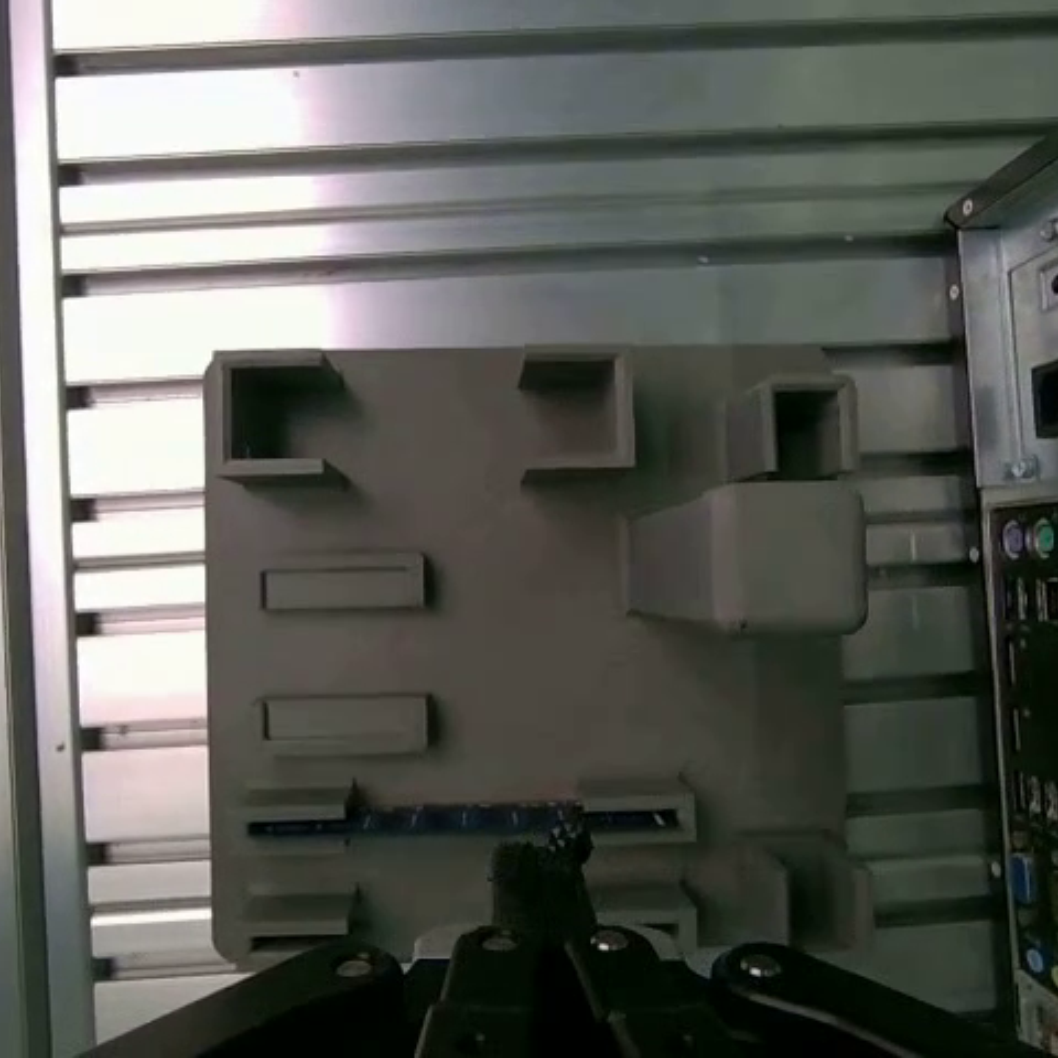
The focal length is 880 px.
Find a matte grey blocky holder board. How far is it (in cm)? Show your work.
Location: (521, 585)
Edges: (208, 659), (836, 651)
Apparent span = sqrt((836 - 208)^2 + (659 - 651)^2) = 628 px
True span: about 21.6 cm
Depth = focal length * true span / apparent span = 880 * 21.6 / 628 = 30.3 cm
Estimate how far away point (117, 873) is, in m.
0.299
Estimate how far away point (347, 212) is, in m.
0.308
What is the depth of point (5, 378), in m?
0.303
